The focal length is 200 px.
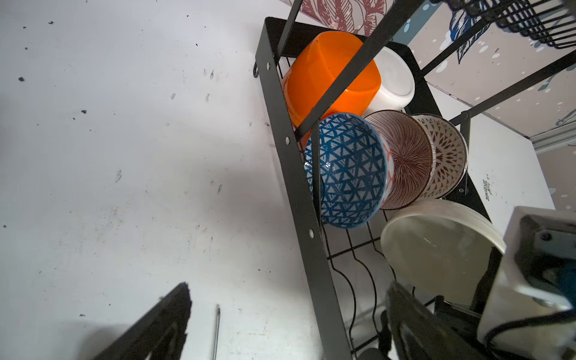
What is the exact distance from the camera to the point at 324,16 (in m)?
0.436

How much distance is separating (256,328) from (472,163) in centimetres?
53.9

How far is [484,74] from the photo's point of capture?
0.500m

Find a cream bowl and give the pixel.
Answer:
(436, 249)

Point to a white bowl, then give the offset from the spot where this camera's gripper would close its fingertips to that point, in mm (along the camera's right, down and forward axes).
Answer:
(396, 81), offset (164, -182, 207)

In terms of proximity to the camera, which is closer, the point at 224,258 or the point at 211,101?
the point at 224,258

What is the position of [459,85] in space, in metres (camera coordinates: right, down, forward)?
(0.453, -0.220, 0.531)

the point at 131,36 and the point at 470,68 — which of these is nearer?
the point at 131,36

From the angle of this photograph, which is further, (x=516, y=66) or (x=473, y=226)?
(x=516, y=66)

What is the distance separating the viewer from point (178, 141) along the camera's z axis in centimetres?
23.9

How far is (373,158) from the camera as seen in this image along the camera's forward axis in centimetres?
19.5

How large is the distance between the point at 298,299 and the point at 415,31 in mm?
545

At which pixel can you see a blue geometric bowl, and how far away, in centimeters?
(349, 168), 22.1 centimeters

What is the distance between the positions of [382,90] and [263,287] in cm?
28.2

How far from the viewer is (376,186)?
0.193m

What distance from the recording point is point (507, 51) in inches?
17.76

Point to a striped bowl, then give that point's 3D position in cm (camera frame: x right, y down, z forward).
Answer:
(408,159), at (15.2, -1.9, 25.3)

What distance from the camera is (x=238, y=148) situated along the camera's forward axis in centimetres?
26.2

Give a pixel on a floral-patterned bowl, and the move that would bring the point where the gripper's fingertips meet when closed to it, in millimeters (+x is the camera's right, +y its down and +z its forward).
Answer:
[448,156], offset (212, -74, 169)

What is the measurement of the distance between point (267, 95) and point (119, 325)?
0.262m

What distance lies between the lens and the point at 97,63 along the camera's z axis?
0.763ft

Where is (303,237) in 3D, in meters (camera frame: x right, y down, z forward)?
(0.018, 0.060, 0.213)

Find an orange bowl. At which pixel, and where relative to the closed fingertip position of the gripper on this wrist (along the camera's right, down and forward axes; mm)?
(327, 74), offset (44, -150, 119)
